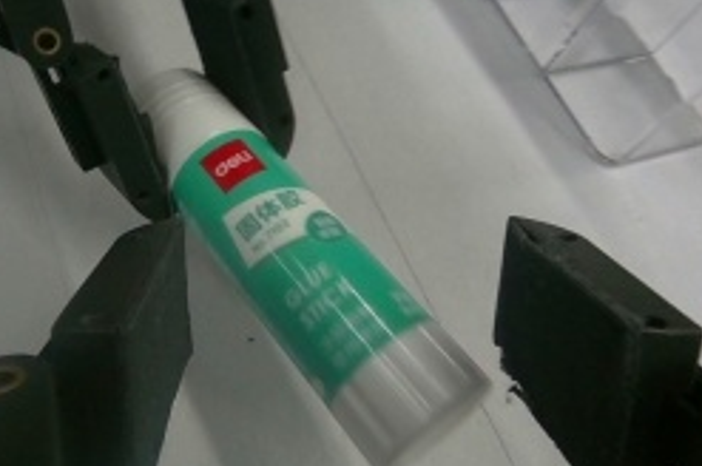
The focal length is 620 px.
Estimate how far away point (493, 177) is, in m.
0.201
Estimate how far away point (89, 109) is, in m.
0.120
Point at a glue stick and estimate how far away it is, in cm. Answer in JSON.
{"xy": [396, 379], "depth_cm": 10.1}
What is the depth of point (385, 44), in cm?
22.1
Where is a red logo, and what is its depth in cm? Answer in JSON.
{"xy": [234, 166], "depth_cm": 12.5}
